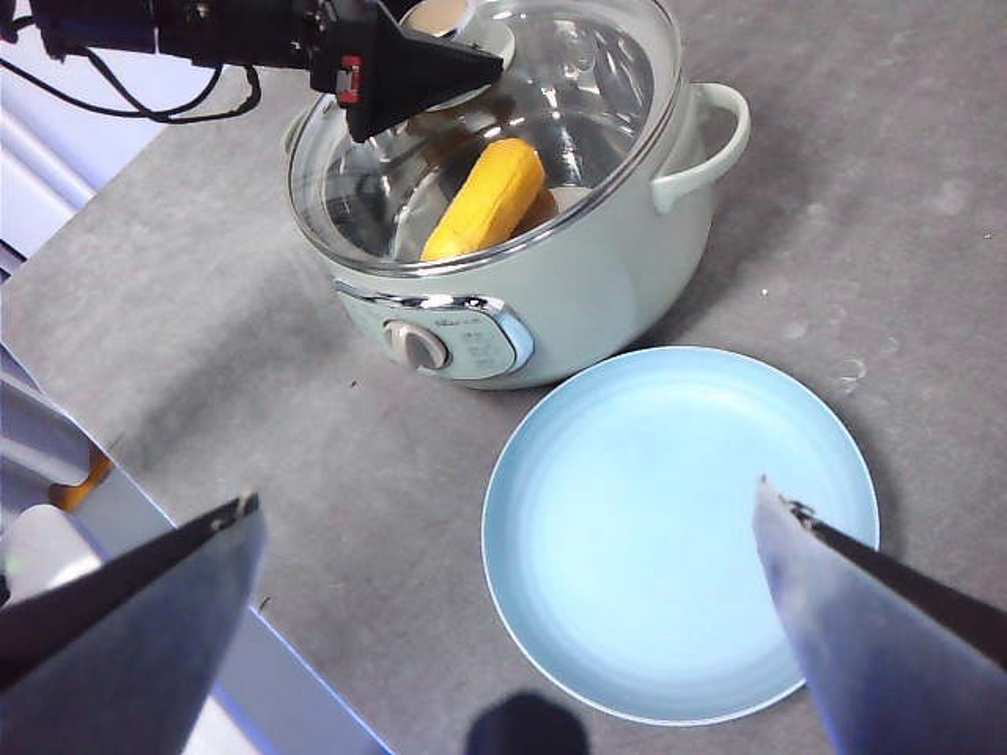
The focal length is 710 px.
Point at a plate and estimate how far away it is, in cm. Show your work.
Position in the image: (677, 527)
Endpoints: (579, 700), (763, 363)
Apparent span = √((763 - 579)² + (700 - 363)²) = 384 px
Physical span ≈ 20.0 cm
Depth = focal length × physical span / apparent span = 710 × 20.0 / 384 = 37.0 cm
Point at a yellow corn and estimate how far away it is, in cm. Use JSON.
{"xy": [485, 195], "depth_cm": 44.4}
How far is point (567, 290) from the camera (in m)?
0.37
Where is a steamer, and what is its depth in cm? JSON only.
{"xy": [551, 301], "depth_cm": 37.4}
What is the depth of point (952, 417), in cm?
36.6
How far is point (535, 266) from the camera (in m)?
0.35
